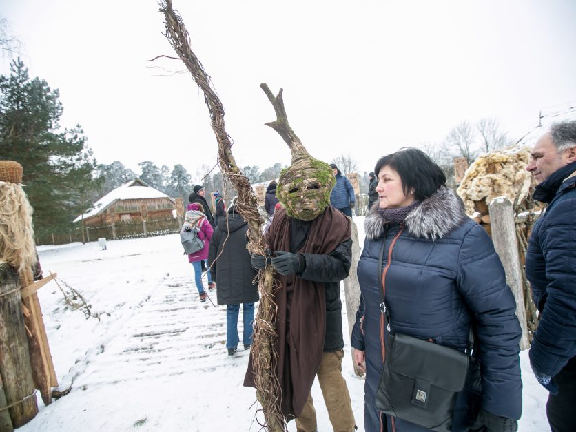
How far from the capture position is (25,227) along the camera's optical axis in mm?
3050

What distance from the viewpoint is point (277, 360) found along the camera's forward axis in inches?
81.4

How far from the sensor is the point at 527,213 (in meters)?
3.22

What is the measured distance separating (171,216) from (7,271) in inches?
1218

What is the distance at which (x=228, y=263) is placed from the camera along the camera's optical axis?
11.8ft

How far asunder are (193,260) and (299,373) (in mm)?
4451

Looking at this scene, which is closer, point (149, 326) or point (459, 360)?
point (459, 360)

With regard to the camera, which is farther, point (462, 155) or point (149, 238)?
point (462, 155)

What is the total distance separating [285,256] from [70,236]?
27308 millimetres

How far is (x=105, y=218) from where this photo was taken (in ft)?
95.1

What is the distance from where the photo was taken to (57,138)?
1430 cm

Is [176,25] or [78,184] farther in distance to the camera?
[78,184]

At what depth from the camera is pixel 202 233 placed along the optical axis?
5.86m

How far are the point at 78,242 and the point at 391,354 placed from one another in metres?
27.4

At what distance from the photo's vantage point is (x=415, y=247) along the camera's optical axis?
1437mm

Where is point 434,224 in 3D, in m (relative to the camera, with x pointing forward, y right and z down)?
(1.36, 0.74, 0.05)

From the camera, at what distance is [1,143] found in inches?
481

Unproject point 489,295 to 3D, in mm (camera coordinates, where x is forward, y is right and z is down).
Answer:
(1264, 957, 379)

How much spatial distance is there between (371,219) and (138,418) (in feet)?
10.2

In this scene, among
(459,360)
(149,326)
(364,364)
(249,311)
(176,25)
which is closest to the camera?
(459,360)

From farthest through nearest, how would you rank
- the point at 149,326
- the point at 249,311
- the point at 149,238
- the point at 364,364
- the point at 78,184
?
the point at 149,238 → the point at 78,184 → the point at 149,326 → the point at 249,311 → the point at 364,364

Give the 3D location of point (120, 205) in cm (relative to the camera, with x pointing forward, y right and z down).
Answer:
(2917, -1734, -107)

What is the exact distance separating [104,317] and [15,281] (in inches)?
116
